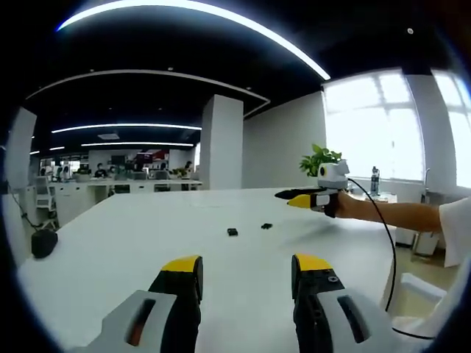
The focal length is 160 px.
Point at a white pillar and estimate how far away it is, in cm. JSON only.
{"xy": [223, 113], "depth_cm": 292.1}
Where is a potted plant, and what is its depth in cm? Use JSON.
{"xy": [310, 165], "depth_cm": 108.3}
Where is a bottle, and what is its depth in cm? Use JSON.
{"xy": [375, 176], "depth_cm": 93.0}
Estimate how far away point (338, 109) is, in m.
2.045
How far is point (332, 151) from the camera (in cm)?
101.6
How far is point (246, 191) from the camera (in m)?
1.141
